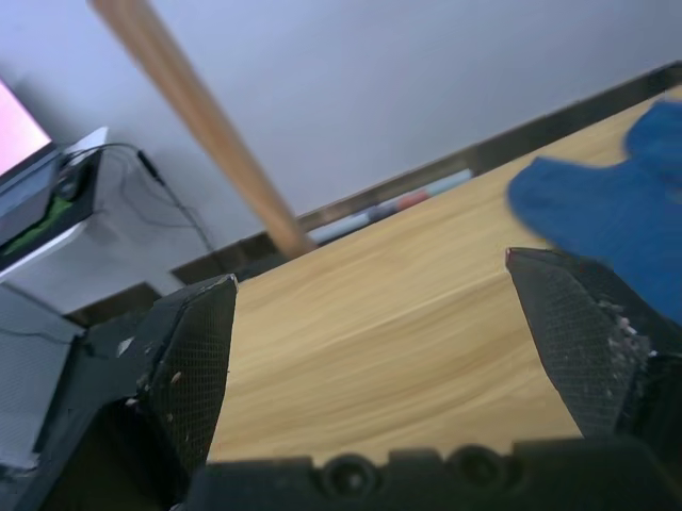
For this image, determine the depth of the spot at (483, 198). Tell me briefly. The spot at (483, 198) sits about 378 mm away.
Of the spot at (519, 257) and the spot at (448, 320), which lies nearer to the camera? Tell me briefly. I'd say the spot at (519, 257).
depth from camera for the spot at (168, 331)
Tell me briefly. 72 mm, roughly.
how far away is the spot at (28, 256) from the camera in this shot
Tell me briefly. The camera is 784 mm from the spot at (28, 256).
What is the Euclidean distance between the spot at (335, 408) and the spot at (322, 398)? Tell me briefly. About 14 mm, straight-line.
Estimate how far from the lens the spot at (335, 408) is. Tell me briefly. About 315 mm from the camera.
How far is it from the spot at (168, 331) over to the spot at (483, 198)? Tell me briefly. It comes to 349 mm.
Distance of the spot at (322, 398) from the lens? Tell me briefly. I'd say 324 mm.
